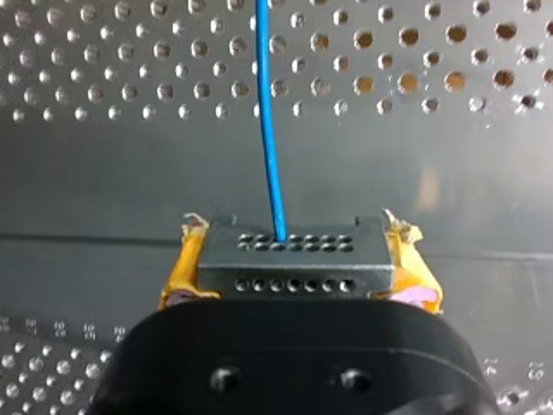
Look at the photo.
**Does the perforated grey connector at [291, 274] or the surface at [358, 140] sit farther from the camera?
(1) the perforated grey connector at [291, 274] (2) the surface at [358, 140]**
2

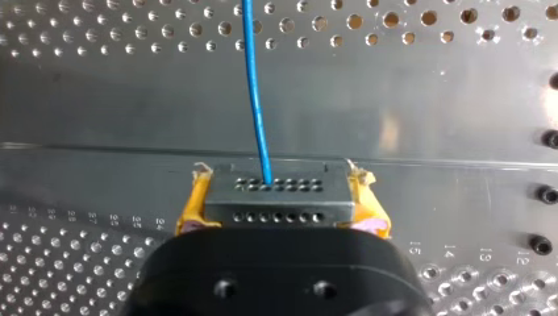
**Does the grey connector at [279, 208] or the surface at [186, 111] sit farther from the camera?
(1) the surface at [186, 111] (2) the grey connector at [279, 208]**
1

